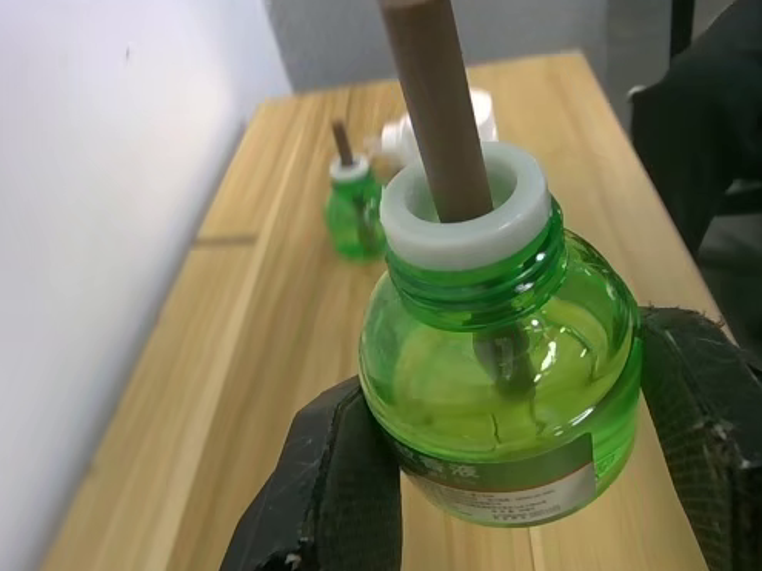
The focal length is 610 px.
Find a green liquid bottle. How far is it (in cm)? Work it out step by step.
Location: (354, 200)
Edges: (350, 165), (356, 258)
Apparent span = √((356 − 350)² + (258 − 165)²) = 93 px
True span ≈ 5.4 cm
Distance = focal length × true span / apparent span = 610 × 5.4 / 93 = 35.4 cm
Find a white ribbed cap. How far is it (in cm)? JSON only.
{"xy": [428, 243], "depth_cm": 7.2}
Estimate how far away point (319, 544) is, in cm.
6.3
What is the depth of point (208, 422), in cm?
29.9
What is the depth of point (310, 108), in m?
0.546
